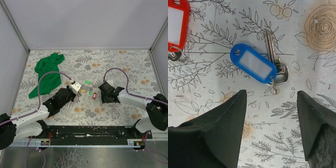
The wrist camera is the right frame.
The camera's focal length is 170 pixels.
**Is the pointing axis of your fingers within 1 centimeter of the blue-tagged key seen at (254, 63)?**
nope

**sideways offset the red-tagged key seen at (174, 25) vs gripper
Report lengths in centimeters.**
left 8.3 centimeters

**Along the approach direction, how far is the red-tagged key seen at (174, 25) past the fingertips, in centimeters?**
4.0 centimeters

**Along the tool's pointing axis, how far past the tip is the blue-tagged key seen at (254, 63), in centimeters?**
2.7 centimeters

